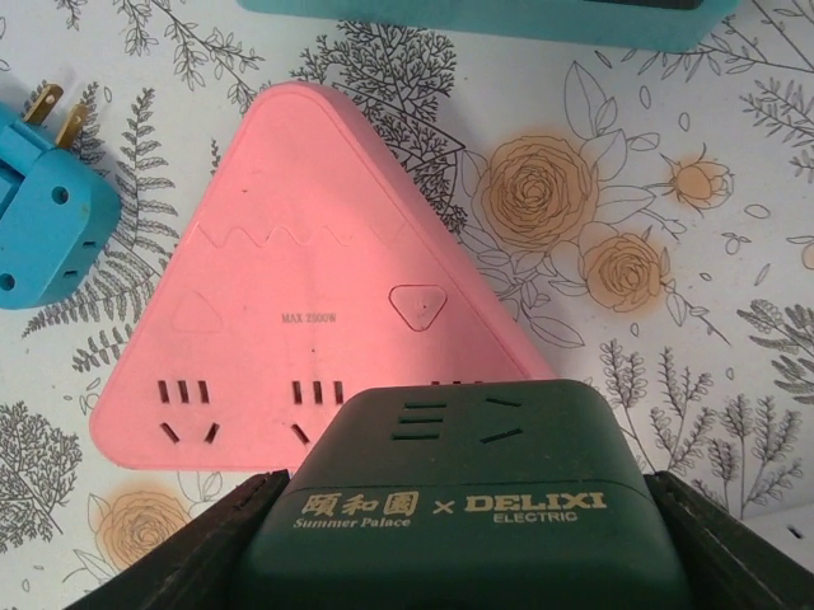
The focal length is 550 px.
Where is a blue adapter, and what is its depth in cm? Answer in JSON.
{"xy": [667, 26], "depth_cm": 16.1}
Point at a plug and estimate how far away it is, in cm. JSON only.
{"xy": [14, 210], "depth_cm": 18.1}
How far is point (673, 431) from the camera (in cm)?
19.7
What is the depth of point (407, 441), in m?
0.088
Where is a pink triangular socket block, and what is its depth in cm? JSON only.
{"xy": [326, 301], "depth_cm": 15.6}
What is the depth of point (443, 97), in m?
0.186
